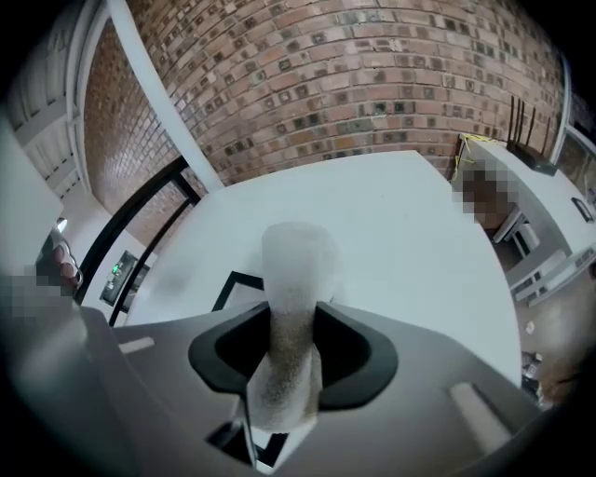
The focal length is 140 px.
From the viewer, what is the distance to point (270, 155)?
2.121ft

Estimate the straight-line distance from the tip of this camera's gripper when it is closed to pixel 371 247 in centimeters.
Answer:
12.8

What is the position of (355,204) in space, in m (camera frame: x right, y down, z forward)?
(0.102, -0.053, 0.231)

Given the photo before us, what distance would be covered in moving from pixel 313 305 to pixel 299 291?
0.051 ft

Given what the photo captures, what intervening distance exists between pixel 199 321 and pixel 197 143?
968mm

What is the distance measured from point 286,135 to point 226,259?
58.8 cm

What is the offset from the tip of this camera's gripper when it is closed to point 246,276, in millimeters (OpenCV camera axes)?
(-67, 7, 89)

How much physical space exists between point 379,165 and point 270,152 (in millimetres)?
535

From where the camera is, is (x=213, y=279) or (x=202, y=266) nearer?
(x=213, y=279)

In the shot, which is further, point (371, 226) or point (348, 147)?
point (348, 147)

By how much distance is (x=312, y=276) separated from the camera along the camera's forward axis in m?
0.099

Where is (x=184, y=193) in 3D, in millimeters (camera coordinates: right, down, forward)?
(-665, -249, 694)

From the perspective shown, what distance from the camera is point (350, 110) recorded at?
41.9 cm

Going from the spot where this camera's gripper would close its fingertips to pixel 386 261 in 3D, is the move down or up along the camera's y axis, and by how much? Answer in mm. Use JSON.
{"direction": "up", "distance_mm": 21}

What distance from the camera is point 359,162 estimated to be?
0.321 metres

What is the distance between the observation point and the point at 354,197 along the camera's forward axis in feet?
0.794

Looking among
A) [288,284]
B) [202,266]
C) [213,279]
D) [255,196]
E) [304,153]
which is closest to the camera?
[288,284]

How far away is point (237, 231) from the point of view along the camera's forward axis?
29.2 centimetres

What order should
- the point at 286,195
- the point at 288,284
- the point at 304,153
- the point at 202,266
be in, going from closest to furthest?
the point at 288,284
the point at 202,266
the point at 286,195
the point at 304,153

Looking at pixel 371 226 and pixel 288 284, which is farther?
pixel 371 226

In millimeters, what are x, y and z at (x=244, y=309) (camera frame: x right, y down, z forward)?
(-35, 51, 86)

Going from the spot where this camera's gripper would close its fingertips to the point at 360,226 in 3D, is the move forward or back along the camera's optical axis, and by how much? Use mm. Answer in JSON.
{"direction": "forward", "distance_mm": 91}

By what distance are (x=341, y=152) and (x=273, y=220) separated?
51.1cm

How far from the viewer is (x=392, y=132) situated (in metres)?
0.434

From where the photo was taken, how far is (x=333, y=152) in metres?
0.571

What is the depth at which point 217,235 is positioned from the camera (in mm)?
310

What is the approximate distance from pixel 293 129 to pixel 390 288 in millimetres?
663
